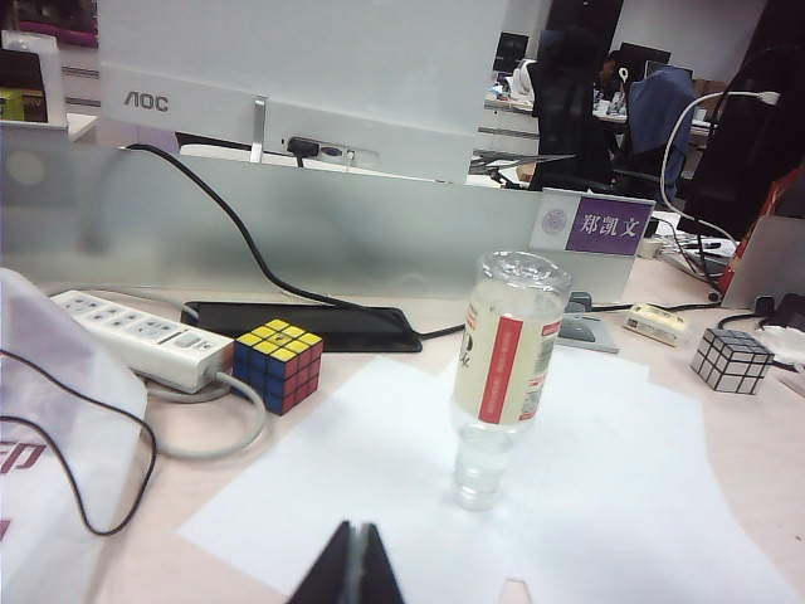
> Suppose the power strip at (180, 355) is to be moved into the plastic bottle at (518, 301)'s column of the photo. Is the needed shift toward the right?
[A] yes
[B] no
A
> Poking the power strip so it drifts away from the plastic bottle at (518, 301): left or right side, as the camera sees it?
[A] right
[B] left
A
